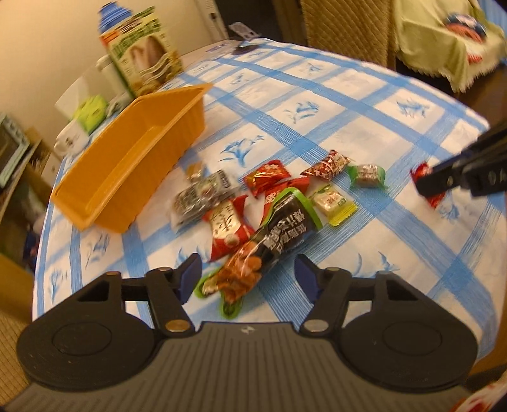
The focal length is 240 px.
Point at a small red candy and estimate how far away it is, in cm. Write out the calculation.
Position in the image: (272, 172)
Endpoints: (248, 187), (283, 166)
Size in the image = √((283 − 248)² + (187 − 166)²) = 41 px
Real size ≈ 4.3 cm
Distance from the camera = focal length × real size / size in the image = 240 × 4.3 / 41 = 25.2 cm
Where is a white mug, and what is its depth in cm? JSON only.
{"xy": [73, 139], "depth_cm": 51.7}
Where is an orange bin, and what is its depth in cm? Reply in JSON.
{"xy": [110, 165], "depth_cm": 38.6}
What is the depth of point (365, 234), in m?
0.184
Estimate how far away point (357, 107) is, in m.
0.291
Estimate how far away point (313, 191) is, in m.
0.229
